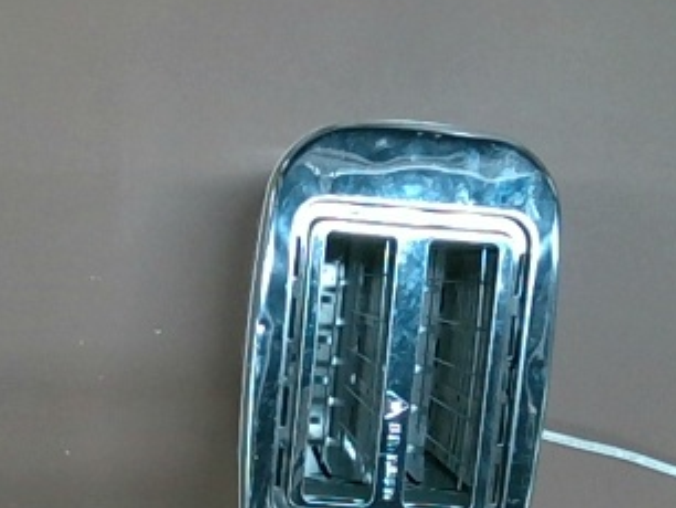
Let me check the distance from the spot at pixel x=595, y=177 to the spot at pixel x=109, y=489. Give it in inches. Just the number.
16.2
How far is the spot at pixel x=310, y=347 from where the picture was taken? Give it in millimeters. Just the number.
438
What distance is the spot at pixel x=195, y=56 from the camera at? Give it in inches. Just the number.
23.9
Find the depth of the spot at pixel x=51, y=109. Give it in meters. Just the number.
0.594
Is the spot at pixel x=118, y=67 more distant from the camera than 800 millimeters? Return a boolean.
False
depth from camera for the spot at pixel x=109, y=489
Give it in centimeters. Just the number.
59.1
